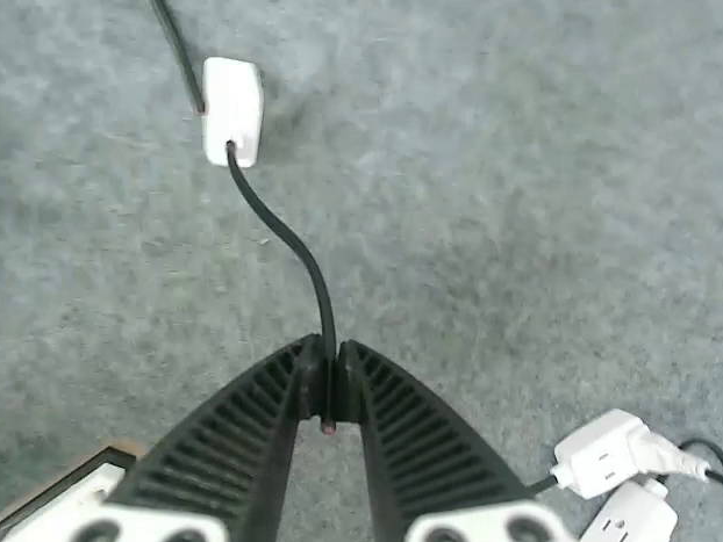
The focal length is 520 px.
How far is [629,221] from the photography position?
30.5cm

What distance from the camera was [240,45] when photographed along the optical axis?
0.818 ft

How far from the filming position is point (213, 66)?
0.754 feet

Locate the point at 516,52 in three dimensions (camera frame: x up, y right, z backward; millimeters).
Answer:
(119, 85, -285)

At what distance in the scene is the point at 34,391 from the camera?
0.233 metres

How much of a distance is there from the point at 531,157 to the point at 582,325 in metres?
0.101

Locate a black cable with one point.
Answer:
(292, 239)

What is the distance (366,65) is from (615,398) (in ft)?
0.770

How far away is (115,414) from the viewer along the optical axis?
0.242 meters

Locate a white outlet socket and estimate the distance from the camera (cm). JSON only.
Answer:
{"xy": [233, 110], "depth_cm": 22.9}

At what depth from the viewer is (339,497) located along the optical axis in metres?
0.267

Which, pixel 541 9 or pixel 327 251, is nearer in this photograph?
pixel 327 251

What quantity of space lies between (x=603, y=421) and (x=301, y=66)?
0.835 ft

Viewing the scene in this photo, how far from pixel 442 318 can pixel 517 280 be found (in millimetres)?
49

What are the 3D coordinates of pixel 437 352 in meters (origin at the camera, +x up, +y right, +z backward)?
(-0.043, 0.041, -0.278)

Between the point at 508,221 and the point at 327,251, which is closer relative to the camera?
the point at 327,251

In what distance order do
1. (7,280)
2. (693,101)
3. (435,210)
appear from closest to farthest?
(7,280)
(435,210)
(693,101)

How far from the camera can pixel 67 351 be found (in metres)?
0.235

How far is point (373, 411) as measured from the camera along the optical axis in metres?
0.103
